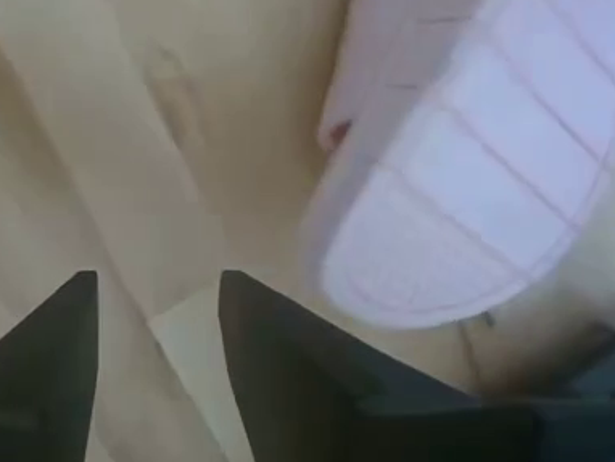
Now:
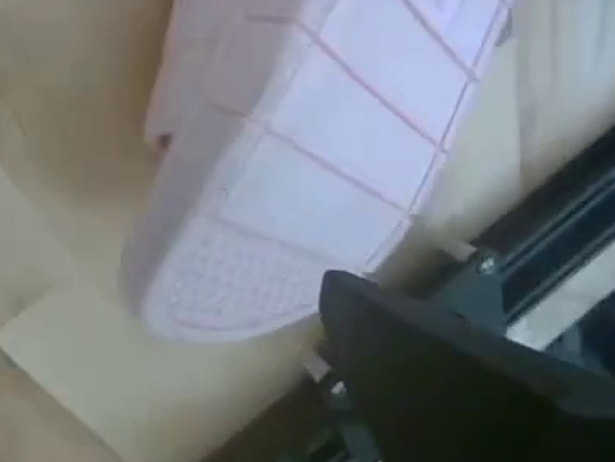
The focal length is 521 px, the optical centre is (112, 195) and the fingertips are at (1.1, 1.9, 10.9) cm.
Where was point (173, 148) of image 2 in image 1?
[353, 130]
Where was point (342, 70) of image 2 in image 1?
[509, 68]
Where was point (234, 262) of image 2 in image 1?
[411, 234]
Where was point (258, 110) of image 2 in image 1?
[439, 84]
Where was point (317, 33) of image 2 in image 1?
[490, 30]
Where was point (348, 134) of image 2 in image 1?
[512, 127]
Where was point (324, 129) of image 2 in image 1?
[492, 118]
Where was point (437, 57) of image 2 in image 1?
[594, 74]
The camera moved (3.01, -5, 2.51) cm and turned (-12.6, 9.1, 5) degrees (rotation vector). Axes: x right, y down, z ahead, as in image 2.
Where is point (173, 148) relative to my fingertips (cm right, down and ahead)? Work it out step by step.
Match in image 1: (353, 130)
Lens distortion: small
Without the rotation = (353, 130) rotated by (12.6, -9.1, -5) degrees = (257, -2)
Disparity in y = -2 − 148 = -150 px
Pixels from centre = -2 − 195 = -197 px
Depth = (focal length × move down − pixels from centre × move ahead) ÷ disparity = (521 × (-5) − (-197) × 2.51) ÷ (-150) = (-2605 − (-494.47)) ÷ (-150) = -2110.53 ÷ (-150) = 14.1 cm
Right of the camera = (x − centre x) × depth ÷ focal length = (173 − 112) × 14.1 ÷ 521 = 1.7 cm
Down from the camera = (y − centre y) × depth ÷ focal length = (148 − 195) × 14.1 ÷ 521 = -1.3 cm
From the fingertips = (right, down, depth) − fingertips = (1.7, -1.3, 14.1) − (1.1, 1.9, 10.9) = (0.6, -3.2, 3.2) cm
Is that point where the fingertips would close? no
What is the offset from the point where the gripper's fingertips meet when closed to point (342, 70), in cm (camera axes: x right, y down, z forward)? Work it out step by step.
Match in image 1: (509, 68)
Lens distortion: small
Without the rotation = (509, 68) rotated by (12.6, -9.1, -5) degrees = (401, -73)
Disparity in y = -73 − 70 = -143 px
Pixels from centre = -73 − 195 = -268 px
Depth = (focal length × move down − pixels from centre × move ahead) ÷ disparity = (521 × (-5) − (-268) × 2.51) ÷ (-143) = (-2605 − (-672.68)) ÷ (-143) = -1932.32 ÷ (-143) = 13.5 cm
Right of the camera = (x − centre x) × depth ÷ focal length = (342 − 112) × 13.5 ÷ 521 = 6.0 cm
Down from the camera = (y − centre y) × depth ÷ focal length = (70 − 195) × 13.5 ÷ 521 = -3.2 cm
From the fingertips = (right, down, depth) − fingertips = (6.0, -3.2, 13.5) − (1.1, 1.9, 10.9) = (4.9, -5.1, 2.6) cm
Is that point where the fingertips would close? no
